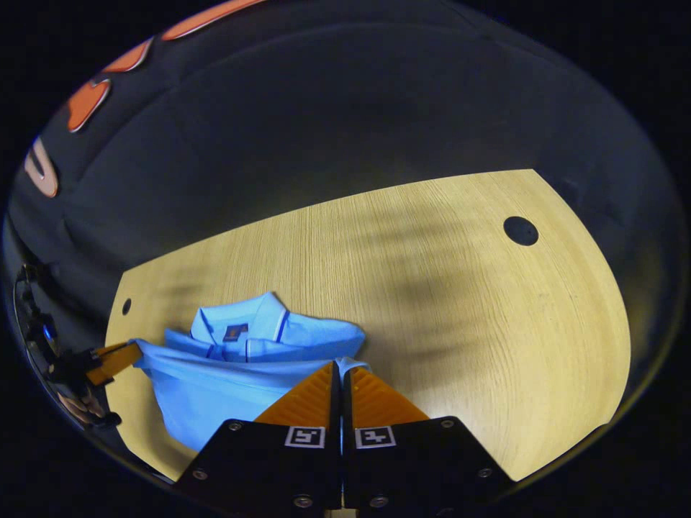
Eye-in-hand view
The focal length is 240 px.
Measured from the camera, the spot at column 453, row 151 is 25.3 cm away.
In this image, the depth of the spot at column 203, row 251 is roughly 37.8 cm.
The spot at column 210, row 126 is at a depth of 18.2 cm.
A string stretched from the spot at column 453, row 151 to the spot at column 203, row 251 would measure 45.7 cm.
